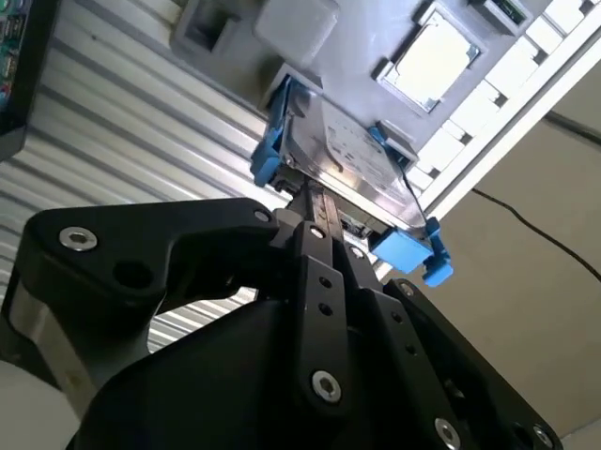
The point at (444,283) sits 1517 millimeters from the camera.
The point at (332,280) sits 93 millimeters from the camera.
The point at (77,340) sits 63 millimeters from the camera.
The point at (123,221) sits 79 millimeters from the camera.
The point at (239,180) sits 344 millimeters from the camera.
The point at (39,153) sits 326 millimeters from the camera.
